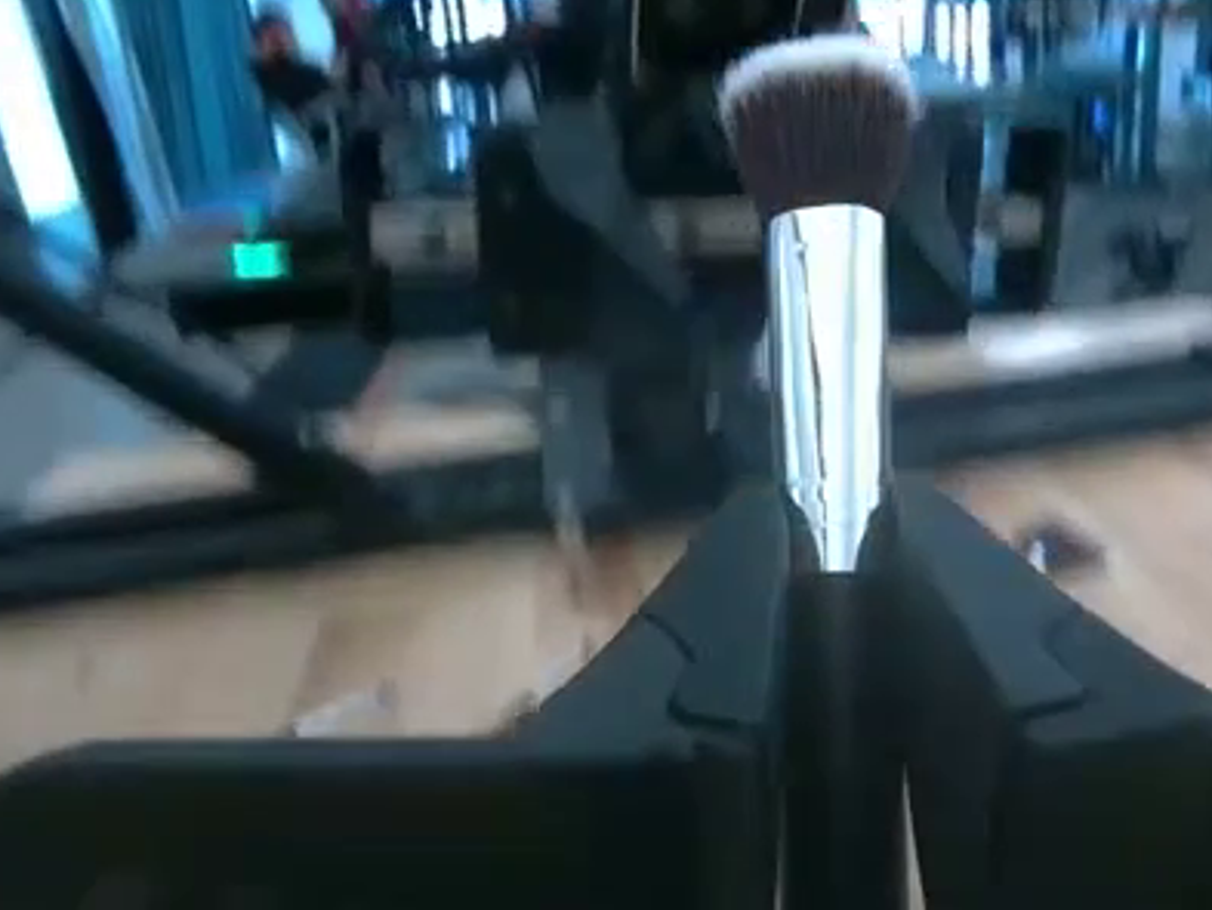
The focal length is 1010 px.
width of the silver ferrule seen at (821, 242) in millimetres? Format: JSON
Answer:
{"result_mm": 12}
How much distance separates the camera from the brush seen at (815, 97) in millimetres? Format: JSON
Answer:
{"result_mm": 108}
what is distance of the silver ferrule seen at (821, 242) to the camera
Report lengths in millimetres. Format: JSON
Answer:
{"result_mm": 106}
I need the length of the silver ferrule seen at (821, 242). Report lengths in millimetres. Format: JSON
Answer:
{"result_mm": 38}
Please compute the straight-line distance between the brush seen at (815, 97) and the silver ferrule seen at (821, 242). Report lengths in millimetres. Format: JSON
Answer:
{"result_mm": 16}
